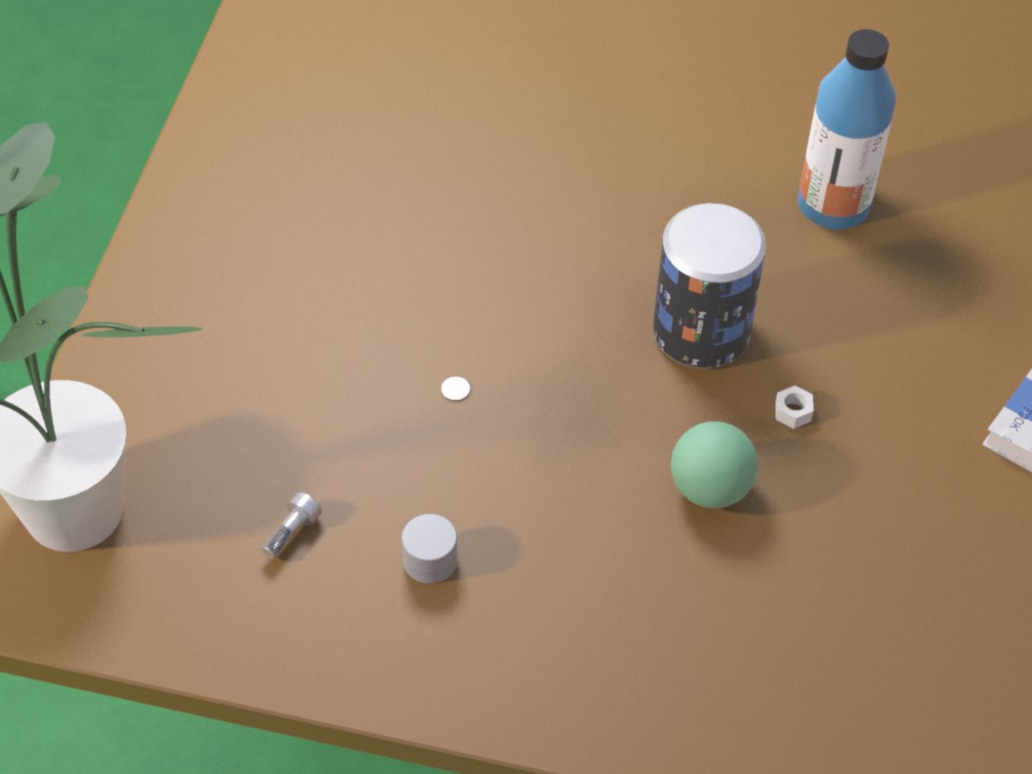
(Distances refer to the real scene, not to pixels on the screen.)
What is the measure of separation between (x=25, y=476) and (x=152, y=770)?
105.9 centimetres

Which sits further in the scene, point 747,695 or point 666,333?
point 666,333

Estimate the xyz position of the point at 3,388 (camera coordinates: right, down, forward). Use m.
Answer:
(-0.681, 0.002, 2.602)

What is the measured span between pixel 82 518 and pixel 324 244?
0.325m

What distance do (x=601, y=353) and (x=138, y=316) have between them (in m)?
0.354

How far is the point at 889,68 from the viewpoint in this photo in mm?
1663

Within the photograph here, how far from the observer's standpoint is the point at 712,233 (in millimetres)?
1405

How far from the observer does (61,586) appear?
1352 millimetres

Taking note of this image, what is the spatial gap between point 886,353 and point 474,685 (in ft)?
1.373

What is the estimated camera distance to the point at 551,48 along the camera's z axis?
167.1 centimetres

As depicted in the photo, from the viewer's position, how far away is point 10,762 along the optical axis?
2283 millimetres

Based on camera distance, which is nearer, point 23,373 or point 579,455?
point 579,455

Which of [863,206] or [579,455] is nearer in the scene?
[579,455]

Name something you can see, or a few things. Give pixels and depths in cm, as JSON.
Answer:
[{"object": "can", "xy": [708, 285], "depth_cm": 138.7}, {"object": "bolt", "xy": [297, 516], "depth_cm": 136.8}]

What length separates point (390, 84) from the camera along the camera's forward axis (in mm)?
1643

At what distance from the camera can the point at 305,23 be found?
1.685m

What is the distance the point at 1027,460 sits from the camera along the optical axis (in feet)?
4.646

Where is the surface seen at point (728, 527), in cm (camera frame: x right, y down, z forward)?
(15.1, 10.0, 138.8)
